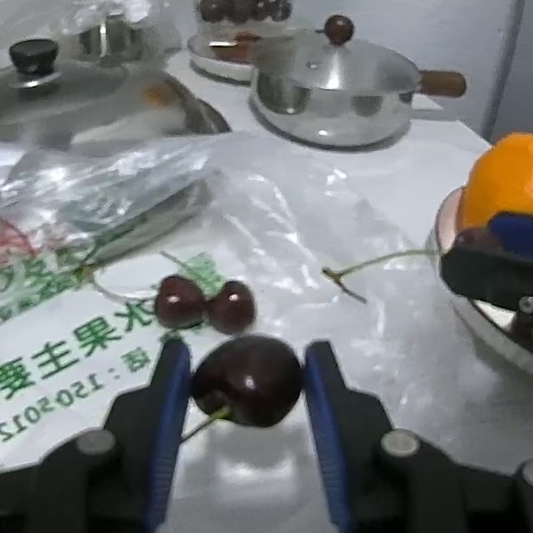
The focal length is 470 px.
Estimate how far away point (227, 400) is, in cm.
11.2
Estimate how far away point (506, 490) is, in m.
0.067
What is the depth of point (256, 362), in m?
0.115
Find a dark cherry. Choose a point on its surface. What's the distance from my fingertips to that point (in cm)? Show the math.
Where the fingertips would meet: pixel (243, 362), depth ≈ 13.1 cm
Dark cherry: pixel (244, 384), depth ≈ 11.2 cm
Forward = object depth − fingertip depth = 11.2 − 13.1 = -1.9 cm
Right of the fingertips ≈ 0.0 cm
Down from the fingertips ≈ 0.1 cm
Distance = √(forward² + right² + down²) = √((-1.9)² + 0.0² + 0.1²) = 1.9 cm
